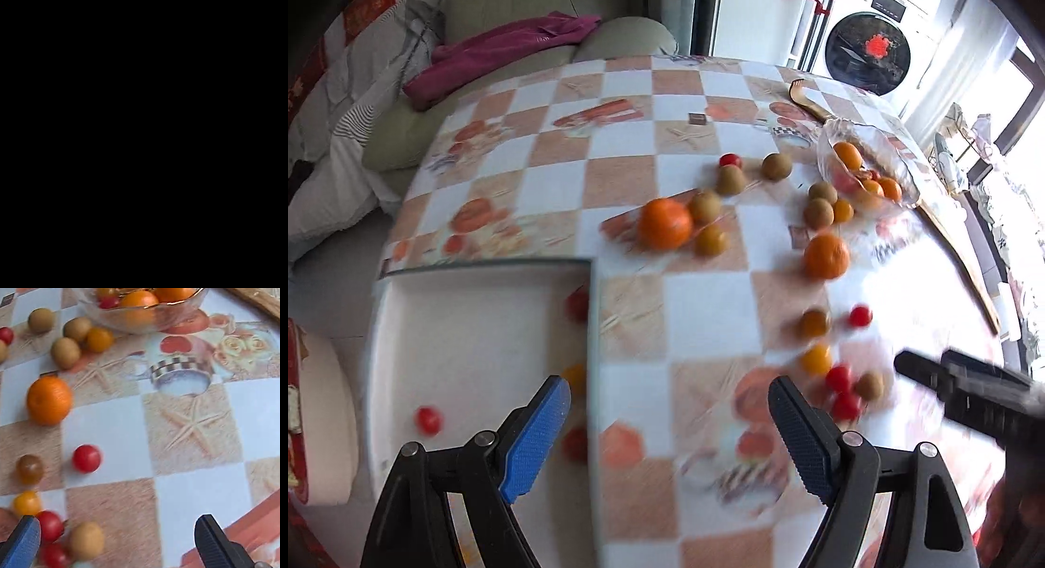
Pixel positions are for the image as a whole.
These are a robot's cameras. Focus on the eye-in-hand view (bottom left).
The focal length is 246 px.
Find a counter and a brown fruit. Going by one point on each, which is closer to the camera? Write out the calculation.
Counter: at (203, 430), depth ≈ 16.7 cm
Brown fruit: at (87, 541), depth ≈ 14.4 cm
Comparison: 14.4 < 16.7
Closer: brown fruit
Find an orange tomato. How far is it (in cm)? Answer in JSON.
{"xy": [100, 339], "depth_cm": 18.6}
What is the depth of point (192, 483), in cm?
16.0
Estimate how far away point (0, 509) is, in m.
0.186
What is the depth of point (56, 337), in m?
0.217
